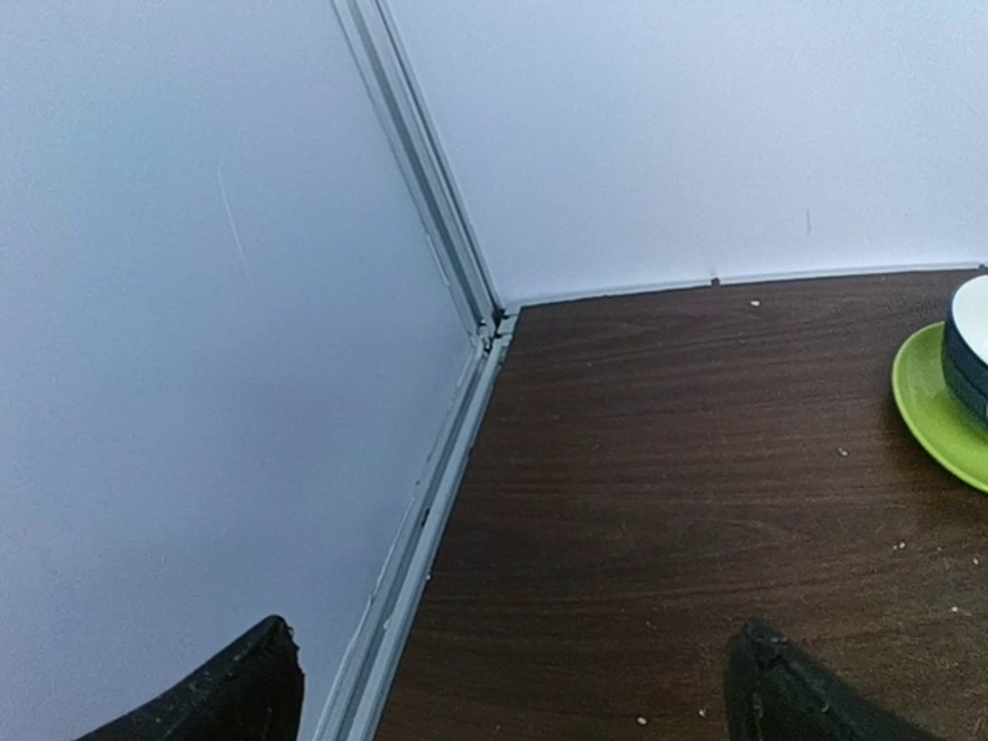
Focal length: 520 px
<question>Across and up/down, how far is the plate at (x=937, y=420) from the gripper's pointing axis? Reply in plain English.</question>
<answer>The alignment correction needed for the plate at (x=937, y=420) in gripper coordinates is 24.2 cm to the right and 2.4 cm down.</answer>
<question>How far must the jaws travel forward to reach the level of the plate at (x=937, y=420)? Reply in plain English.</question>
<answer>In the pointing direction, the distance still to close between the jaws and the plate at (x=937, y=420) is 13.7 cm.</answer>
